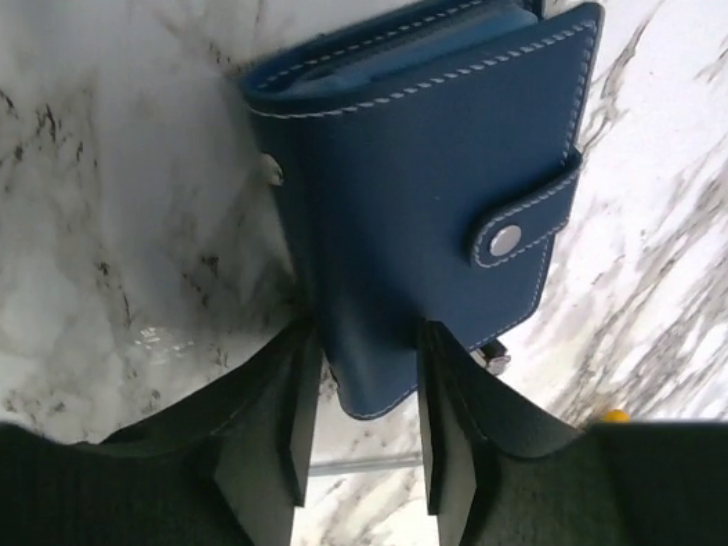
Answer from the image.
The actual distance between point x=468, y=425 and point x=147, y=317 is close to 8.1 centimeters.
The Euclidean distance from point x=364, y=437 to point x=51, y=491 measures 16.8 centimeters.
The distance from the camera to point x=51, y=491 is 4.2 centimeters.
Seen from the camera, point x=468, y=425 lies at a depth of 7.7 centimeters.
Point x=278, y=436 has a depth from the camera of 10.3 centimeters.
